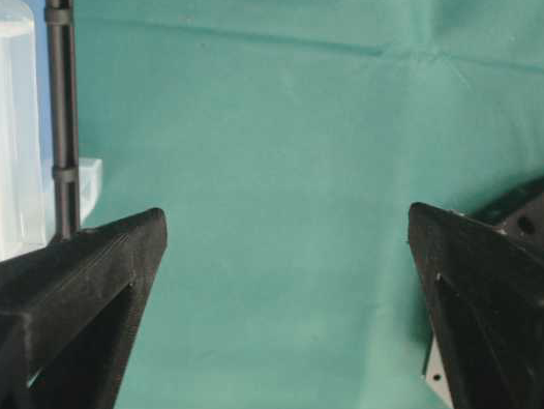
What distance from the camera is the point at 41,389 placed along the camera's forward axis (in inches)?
4.70

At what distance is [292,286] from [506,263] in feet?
0.97

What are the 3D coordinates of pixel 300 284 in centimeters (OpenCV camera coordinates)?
(1.7, 4.7, 39.8)

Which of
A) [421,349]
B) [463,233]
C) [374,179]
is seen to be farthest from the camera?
[421,349]

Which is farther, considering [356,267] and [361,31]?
[356,267]

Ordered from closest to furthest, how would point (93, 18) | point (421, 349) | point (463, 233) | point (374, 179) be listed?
point (463, 233) < point (93, 18) < point (374, 179) < point (421, 349)

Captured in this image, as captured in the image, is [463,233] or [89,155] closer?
[463,233]

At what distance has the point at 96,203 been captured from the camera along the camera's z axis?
374mm

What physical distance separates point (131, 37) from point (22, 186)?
15.8 cm

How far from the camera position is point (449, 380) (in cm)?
13.2

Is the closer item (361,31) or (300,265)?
(361,31)

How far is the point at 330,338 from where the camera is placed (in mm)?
413

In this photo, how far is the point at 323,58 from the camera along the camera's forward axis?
34.4 cm

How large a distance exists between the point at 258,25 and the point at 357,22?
0.164 feet

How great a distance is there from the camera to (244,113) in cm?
35.6

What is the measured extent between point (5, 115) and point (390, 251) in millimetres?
250

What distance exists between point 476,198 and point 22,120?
26.0 centimetres

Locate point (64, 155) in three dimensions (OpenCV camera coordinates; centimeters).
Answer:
(-7.8, -1.8, 25.5)

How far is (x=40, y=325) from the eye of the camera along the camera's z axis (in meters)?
0.10

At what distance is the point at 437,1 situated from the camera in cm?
33.3

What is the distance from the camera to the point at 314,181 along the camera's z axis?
1.219ft

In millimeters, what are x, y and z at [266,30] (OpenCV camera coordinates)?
(-3, -88, 339)

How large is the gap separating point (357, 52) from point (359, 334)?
0.567ft
